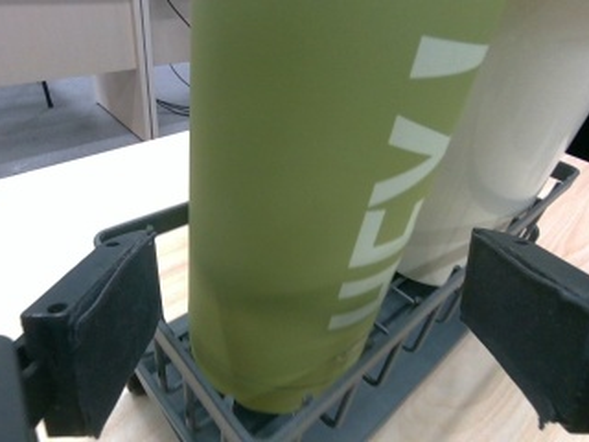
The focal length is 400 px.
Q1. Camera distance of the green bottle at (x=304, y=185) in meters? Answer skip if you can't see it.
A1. ~0.088 m

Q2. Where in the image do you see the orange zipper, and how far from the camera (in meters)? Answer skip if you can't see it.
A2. skip

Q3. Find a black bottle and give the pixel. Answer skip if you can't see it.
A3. skip

